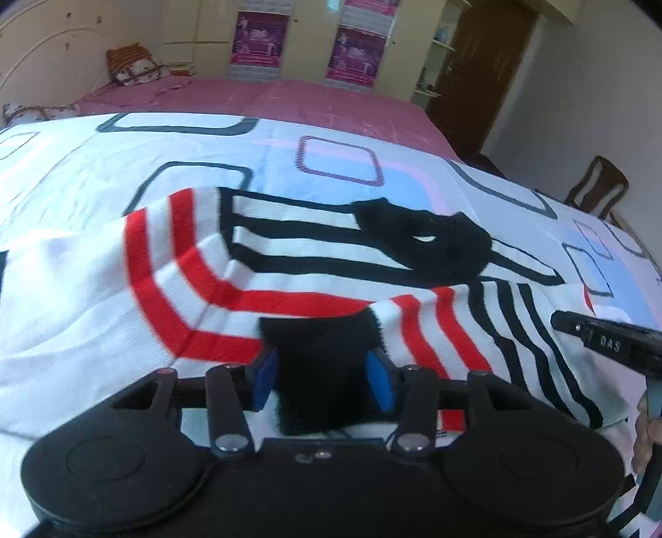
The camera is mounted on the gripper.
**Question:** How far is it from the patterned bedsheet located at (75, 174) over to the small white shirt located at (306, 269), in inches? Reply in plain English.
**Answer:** The estimated distance from the small white shirt located at (306, 269) to the patterned bedsheet located at (75, 174) is 11.1 inches.

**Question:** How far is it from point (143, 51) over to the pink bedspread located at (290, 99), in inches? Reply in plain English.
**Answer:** The estimated distance from the pink bedspread located at (290, 99) to point (143, 51) is 41.6 inches.

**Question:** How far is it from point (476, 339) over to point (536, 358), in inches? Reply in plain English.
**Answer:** The estimated distance from point (536, 358) to point (476, 339) is 2.5 inches.

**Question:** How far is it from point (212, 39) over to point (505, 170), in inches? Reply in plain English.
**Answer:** The estimated distance from point (505, 170) to point (212, 39) is 116.7 inches.

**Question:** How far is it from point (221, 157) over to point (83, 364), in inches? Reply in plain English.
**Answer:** The estimated distance from point (83, 364) to point (221, 157) is 10.2 inches.

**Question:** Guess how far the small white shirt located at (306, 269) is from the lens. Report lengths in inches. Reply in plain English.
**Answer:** The camera is separated from the small white shirt located at (306, 269) by 8.5 inches.

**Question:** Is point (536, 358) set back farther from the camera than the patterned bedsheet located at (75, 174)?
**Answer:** no

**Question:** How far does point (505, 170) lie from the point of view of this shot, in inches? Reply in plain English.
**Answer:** The depth of point (505, 170) is 104.7 inches.

